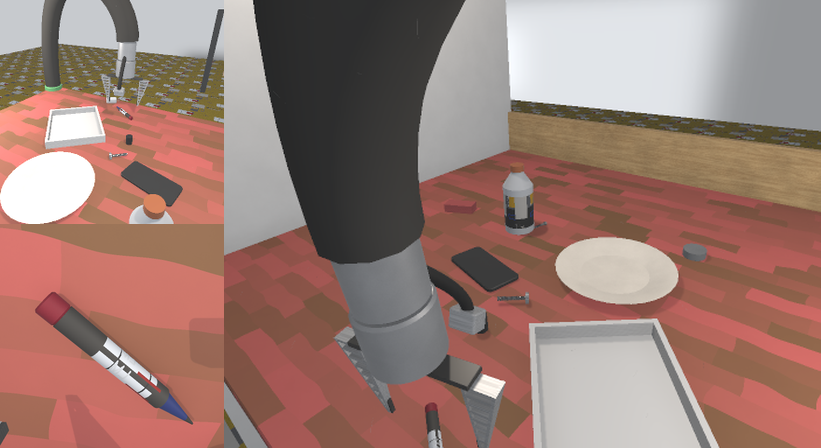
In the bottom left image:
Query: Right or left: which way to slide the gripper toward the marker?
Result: left
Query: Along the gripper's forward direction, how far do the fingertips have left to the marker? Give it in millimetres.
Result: about 34 mm
